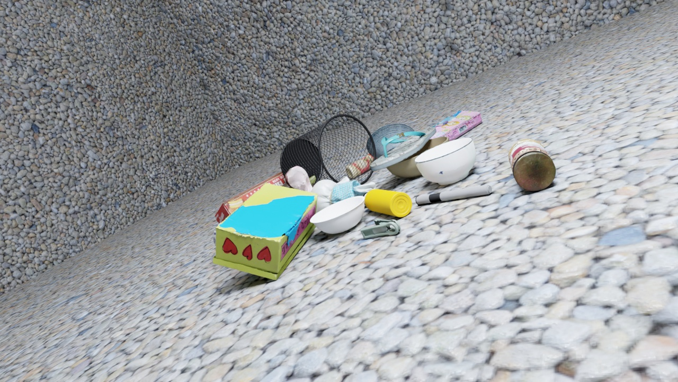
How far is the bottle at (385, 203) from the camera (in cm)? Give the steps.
Edge pixels: (364, 196), (411, 207)
Real size ≈ 8.9 cm
Apparent size = √((411 − 364)² + (207 − 196)²) = 48 px
Focal length ≈ 490 px
Distance from the camera = focal length × real size ÷ apparent size = 490 × 8.9 ÷ 48 = 90.9 cm
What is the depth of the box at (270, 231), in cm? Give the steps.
Edge pixels: (218, 223), (302, 246)
Real size ≈ 15.8 cm
Apparent size = √((302 − 218)² + (246 − 223)²) = 87 px
Distance from the camera = focal length × real size ÷ apparent size = 490 × 15.8 ÷ 87 = 89.0 cm
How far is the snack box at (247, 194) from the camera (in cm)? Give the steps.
Edge pixels: (215, 216), (283, 175)
Real size ≈ 23.0 cm
Apparent size = √((283 − 215)² + (216 − 175)²) = 79 px
Distance from the camera = focal length × real size ÷ apparent size = 490 × 23.0 ÷ 79 = 142.7 cm
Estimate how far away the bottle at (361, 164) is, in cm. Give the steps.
Edge pixels: (346, 173), (374, 159)
Real size ≈ 8.8 cm
Apparent size = √((374 − 346)² + (173 − 159)²) = 31 px
Distance from the camera = focal length × real size ÷ apparent size = 490 × 8.8 ÷ 31 = 139.1 cm
